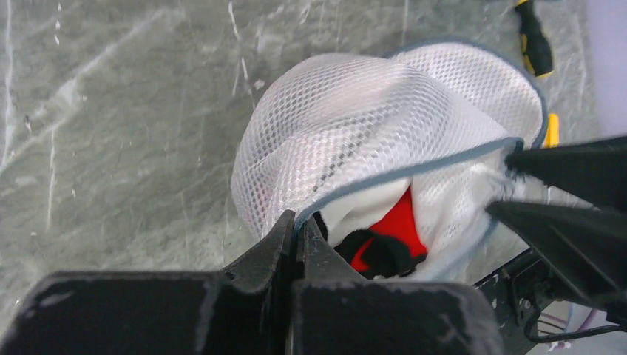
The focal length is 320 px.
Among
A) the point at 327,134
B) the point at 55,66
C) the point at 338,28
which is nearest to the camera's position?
the point at 327,134

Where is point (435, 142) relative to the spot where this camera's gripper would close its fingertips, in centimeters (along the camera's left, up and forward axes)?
(-7.6, 3.9, 3.3)

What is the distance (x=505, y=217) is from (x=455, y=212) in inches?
1.21

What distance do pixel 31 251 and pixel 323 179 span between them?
0.568 feet

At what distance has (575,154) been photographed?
0.21m

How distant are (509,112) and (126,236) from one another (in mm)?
293

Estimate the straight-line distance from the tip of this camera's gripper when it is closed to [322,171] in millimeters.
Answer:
24

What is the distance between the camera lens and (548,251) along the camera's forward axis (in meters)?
0.20

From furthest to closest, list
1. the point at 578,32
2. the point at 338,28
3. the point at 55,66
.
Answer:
the point at 578,32, the point at 338,28, the point at 55,66

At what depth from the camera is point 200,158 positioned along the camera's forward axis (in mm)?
225

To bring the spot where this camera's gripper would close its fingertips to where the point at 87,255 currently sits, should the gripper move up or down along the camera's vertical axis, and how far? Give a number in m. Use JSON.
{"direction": "down", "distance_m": 0.029}

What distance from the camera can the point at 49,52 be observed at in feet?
0.60

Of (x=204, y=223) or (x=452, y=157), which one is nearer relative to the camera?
(x=452, y=157)

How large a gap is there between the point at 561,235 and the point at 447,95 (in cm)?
10.8

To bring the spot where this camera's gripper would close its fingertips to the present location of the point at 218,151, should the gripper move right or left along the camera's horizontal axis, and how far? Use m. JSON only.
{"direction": "left", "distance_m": 0.062}

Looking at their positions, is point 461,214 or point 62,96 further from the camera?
point 461,214

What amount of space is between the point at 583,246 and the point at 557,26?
44.4 cm

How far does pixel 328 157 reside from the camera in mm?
156

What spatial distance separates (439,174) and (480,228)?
46mm

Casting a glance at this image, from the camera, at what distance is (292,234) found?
0.11 metres

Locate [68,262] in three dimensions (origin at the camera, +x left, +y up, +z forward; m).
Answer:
(0.146, -0.049, 0.188)

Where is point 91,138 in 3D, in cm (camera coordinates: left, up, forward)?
(13.6, 2.5, 19.4)

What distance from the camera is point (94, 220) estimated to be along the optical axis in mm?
194

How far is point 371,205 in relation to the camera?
0.717 feet

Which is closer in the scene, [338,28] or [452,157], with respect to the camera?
[452,157]

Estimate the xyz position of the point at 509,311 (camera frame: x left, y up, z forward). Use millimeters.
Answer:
(-247, -166, 397)

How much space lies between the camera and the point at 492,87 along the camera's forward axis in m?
0.25
